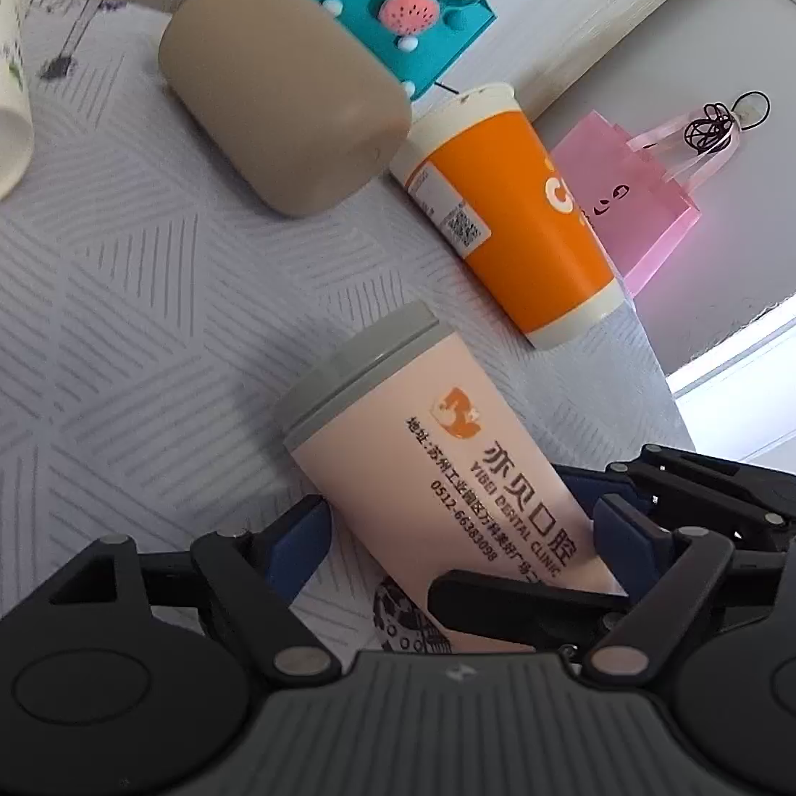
> To touch the orange cup at (516, 220), would the camera have to travel farther than the tan cup at (284, 90) is from it?
a. no b. yes
b.
> Rebuilding this photo as paper cutout layers, should the orange cup at (516, 220) be placed in front of the tan cup at (284, 90)?
a. yes b. no
b.
> If this photo were printed on clear film and viewed from the back, would the orange cup at (516, 220) be on the left or right of the tan cup at (284, 90)?
a. left b. right
a.
> A person faces the camera. To push the tan cup at (284, 90) toward the orange cup at (516, 220), which way should they slide it, their right or left?
a. left b. right
a.
> Where, left or right, would the pink bag at (631, 191) be in a left-right mirrored copy of the picture?
a. right b. left
b.
